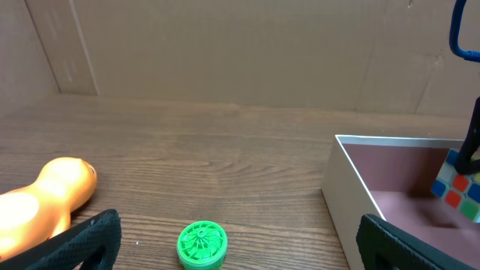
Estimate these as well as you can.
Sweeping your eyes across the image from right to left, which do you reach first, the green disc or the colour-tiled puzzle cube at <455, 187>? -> The colour-tiled puzzle cube
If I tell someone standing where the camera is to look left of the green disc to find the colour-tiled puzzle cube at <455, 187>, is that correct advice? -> No
